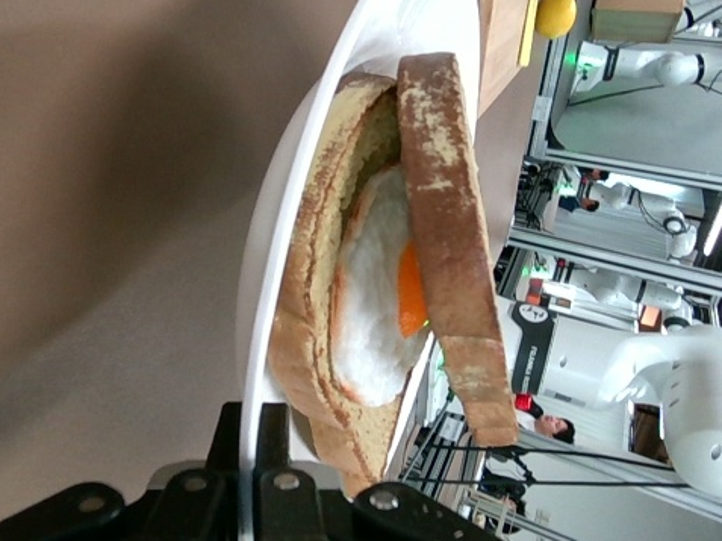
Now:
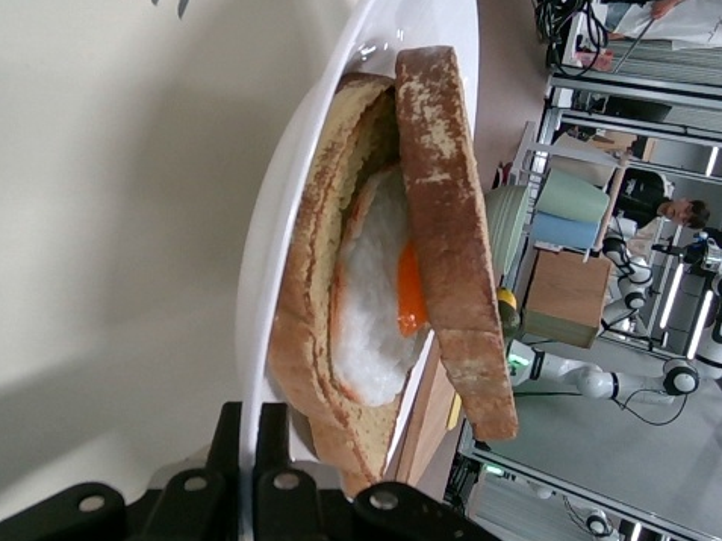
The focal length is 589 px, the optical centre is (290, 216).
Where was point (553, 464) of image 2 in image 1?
[631, 155]
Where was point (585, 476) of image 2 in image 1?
[665, 161]
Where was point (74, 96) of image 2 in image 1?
out of view
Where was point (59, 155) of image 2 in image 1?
out of view
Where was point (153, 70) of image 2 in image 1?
out of view
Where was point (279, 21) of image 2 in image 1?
out of view
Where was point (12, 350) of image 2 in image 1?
out of view
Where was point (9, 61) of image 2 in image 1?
out of view
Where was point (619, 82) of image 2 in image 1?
out of view
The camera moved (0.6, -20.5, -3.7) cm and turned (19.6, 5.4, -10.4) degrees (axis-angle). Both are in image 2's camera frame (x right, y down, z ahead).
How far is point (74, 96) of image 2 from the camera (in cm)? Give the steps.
Match in image 1: out of view, so can't triangulate
Depth by eye ≈ 14.5 cm
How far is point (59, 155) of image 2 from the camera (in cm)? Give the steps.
Match in image 1: out of view, so can't triangulate
Depth by eye ≈ 14.5 cm
